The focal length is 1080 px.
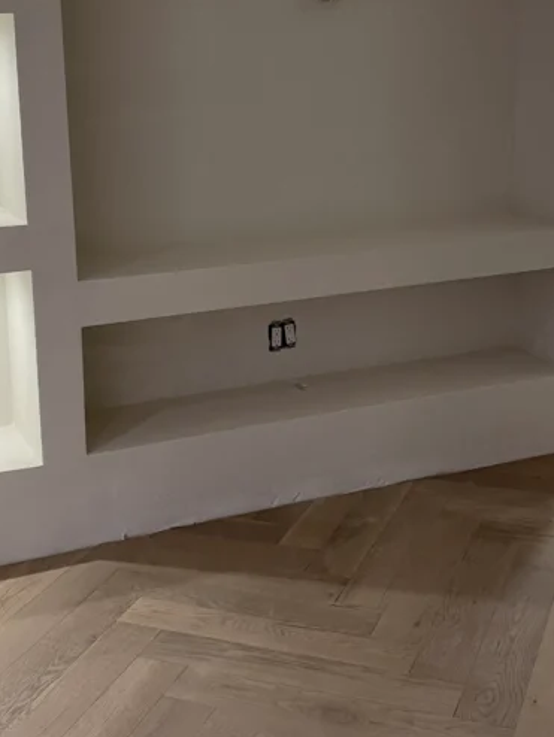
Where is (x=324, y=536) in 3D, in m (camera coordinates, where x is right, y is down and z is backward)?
(0.14, 0.50, -3.34)

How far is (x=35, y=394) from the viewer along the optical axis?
3165mm

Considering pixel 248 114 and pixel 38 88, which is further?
pixel 248 114

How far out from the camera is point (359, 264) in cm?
348

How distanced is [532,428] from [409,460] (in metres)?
0.49

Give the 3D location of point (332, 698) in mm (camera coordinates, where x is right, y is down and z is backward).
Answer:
(126, 745, -2564)

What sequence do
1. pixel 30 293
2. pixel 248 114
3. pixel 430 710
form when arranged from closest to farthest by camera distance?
1. pixel 430 710
2. pixel 30 293
3. pixel 248 114

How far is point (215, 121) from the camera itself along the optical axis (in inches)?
141

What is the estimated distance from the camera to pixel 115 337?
11.8 feet

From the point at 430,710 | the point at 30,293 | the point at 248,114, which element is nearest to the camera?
the point at 430,710

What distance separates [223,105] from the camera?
11.8 feet

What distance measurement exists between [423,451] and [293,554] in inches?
28.2

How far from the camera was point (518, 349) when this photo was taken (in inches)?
166

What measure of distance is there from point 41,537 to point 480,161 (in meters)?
2.09

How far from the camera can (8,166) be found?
3.16 metres

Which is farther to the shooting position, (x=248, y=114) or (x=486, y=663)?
(x=248, y=114)

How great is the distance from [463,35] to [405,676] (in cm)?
234

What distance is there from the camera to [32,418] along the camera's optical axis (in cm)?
325

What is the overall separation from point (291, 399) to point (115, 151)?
1.01 metres

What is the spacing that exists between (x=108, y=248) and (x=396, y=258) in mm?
951

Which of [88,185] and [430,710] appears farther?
[88,185]

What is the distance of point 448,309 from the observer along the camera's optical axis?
13.5 feet

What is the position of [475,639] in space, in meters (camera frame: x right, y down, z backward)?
(0.50, 0.67, -2.79)
